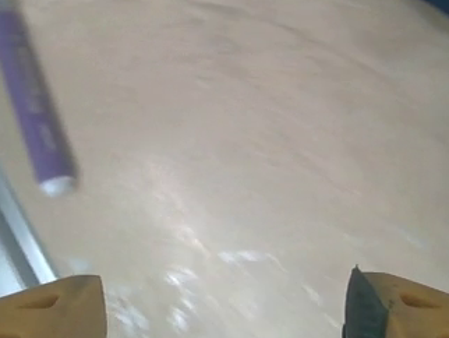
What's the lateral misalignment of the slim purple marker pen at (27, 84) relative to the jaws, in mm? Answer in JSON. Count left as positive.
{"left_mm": 100}
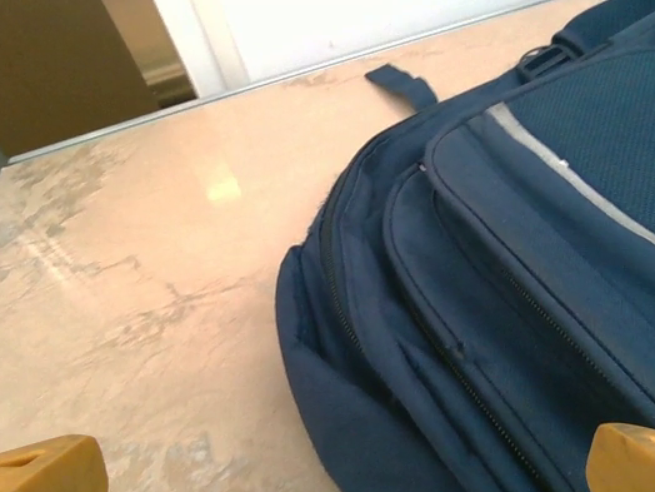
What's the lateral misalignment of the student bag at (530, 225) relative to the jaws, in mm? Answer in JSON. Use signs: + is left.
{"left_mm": -75}
